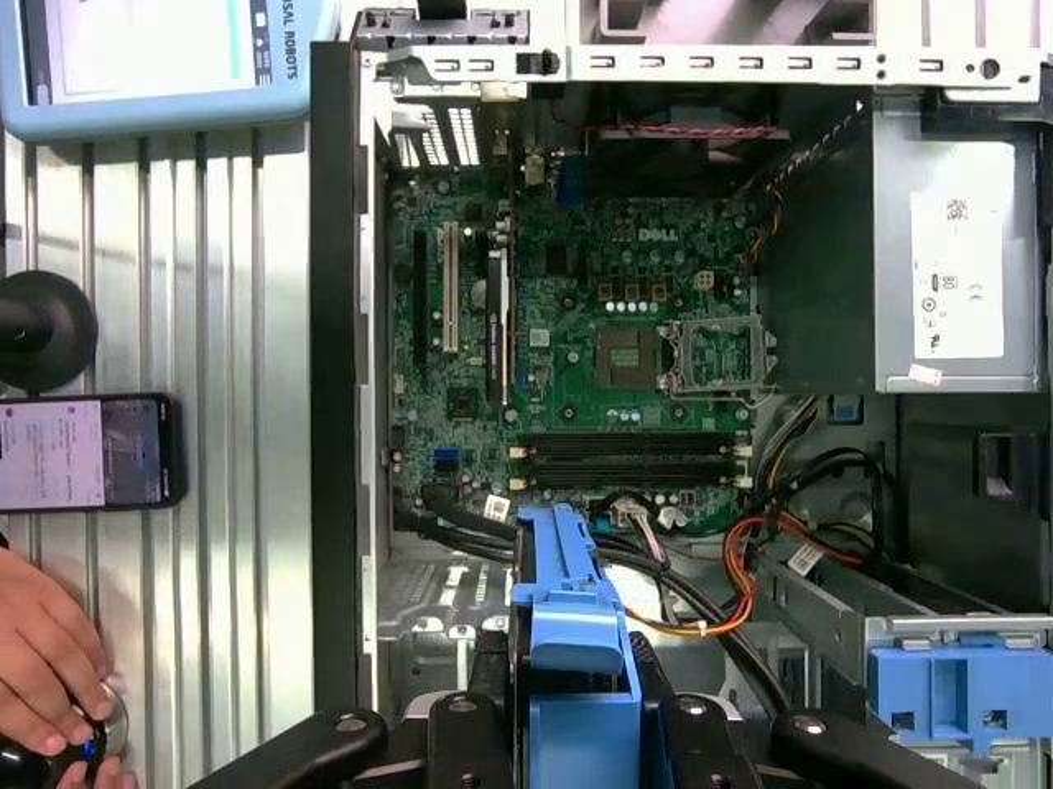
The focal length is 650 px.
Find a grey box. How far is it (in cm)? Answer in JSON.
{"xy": [922, 150], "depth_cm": 30.4}
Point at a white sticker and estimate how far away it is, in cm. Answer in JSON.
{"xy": [960, 280], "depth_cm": 30.3}
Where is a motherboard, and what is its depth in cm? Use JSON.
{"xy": [558, 352], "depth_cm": 44.3}
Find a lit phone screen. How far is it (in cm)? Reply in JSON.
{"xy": [83, 452], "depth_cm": 44.1}
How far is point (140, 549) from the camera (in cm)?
45.5
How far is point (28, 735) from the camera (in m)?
0.397
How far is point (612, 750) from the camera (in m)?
0.117
